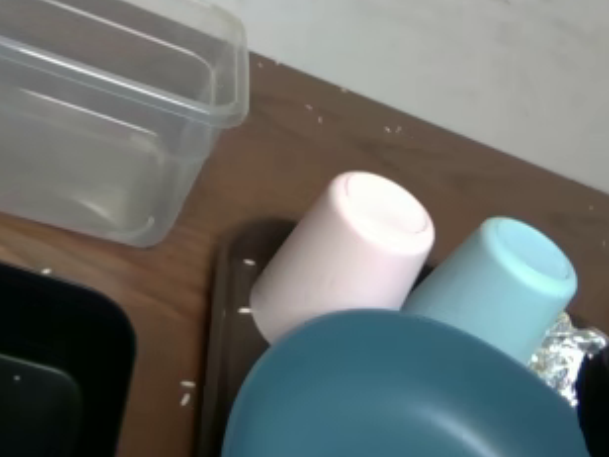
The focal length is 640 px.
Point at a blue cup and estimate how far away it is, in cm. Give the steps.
Pixel: (499, 291)
Edge pixels: (451, 256), (549, 323)
Size in pixels = sqrt((549 - 451)^2 + (323 - 256)^2) = 119 px
Physical size ≈ 5.7 cm
Depth = focal length * physical size / size in pixels = 640 * 5.7 / 119 = 30.7 cm
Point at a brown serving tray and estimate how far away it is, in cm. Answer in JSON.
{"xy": [236, 343], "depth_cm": 31.3}
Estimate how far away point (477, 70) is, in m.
0.626
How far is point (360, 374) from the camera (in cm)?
29.9
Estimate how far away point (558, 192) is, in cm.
64.5
